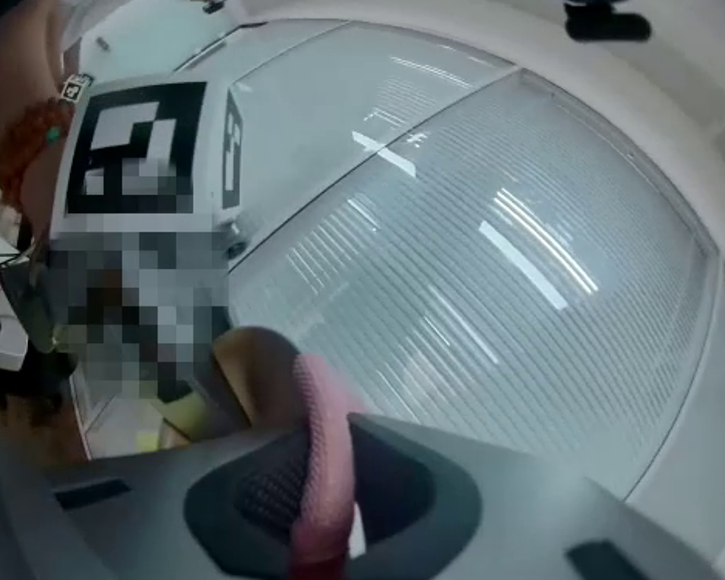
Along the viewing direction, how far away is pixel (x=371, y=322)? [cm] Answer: 48.0
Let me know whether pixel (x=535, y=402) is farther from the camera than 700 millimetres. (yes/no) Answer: No
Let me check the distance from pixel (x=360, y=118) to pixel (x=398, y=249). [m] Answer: 0.482
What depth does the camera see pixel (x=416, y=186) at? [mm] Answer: 553
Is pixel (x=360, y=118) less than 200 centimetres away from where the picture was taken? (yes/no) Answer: Yes
